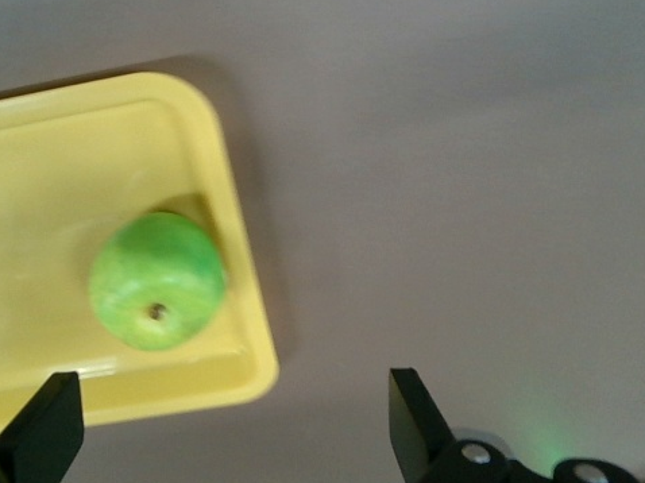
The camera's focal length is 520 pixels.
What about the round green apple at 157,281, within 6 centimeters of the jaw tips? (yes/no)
no
